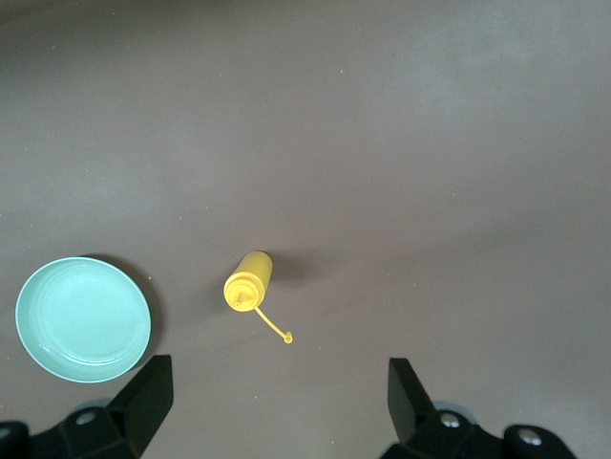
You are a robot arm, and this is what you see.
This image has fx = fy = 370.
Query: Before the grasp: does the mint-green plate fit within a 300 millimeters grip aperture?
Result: Yes.
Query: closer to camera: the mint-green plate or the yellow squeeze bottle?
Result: yellow squeeze bottle
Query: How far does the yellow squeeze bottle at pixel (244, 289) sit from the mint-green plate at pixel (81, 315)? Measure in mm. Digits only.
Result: 318
